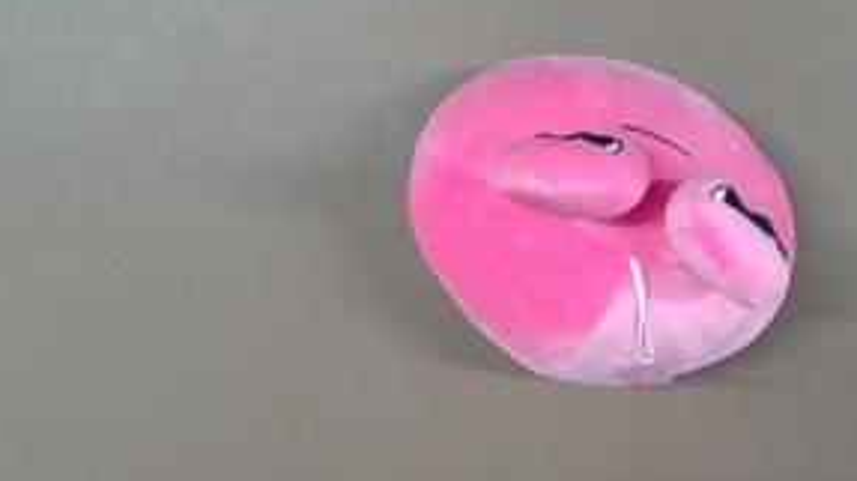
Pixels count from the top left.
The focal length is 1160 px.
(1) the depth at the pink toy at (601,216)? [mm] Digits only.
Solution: 457
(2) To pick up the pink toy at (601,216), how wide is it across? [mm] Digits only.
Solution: 184
